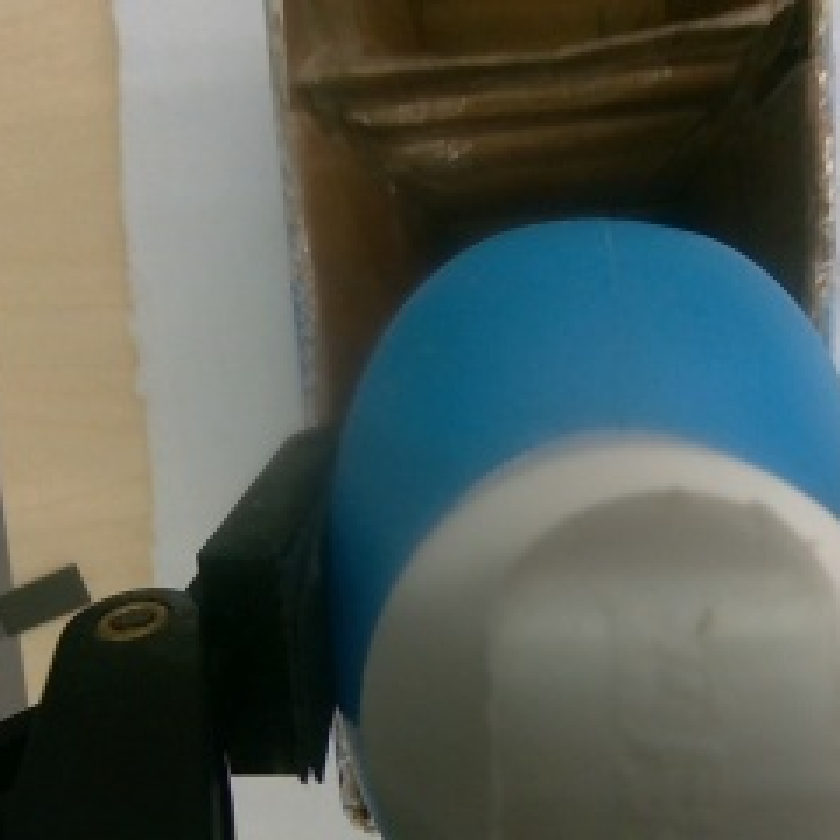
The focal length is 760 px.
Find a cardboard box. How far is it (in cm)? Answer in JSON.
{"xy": [488, 113], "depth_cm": 18.6}
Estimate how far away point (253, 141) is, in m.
0.321
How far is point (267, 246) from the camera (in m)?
0.323
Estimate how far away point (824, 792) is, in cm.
5.4
